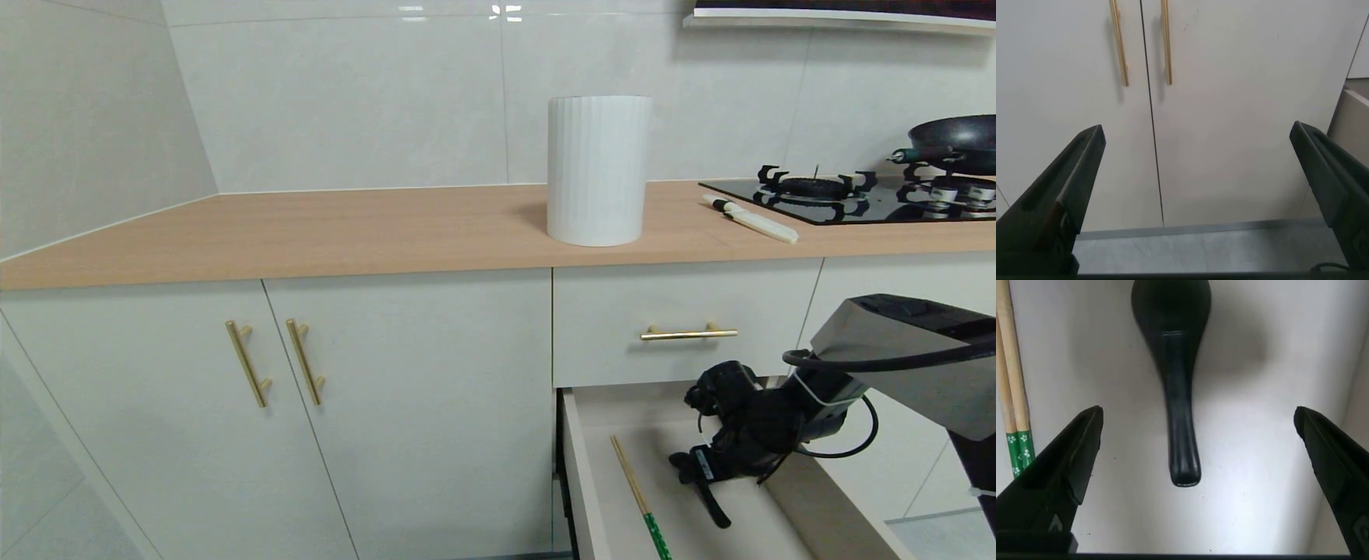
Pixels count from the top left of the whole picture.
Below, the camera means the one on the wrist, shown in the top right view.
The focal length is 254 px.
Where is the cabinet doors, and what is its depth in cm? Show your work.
Pixel: (1243, 117)
Edges: (1153, 113), (1333, 113)
Span in the image = 1333 - 1153 = 180 px
Physical span ~ 40.5 cm
Distance = focal length * physical span / span in the image = 254 * 40.5 / 180 = 57.1 cm
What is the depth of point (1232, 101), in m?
0.527
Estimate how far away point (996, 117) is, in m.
0.497
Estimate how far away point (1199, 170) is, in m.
0.638
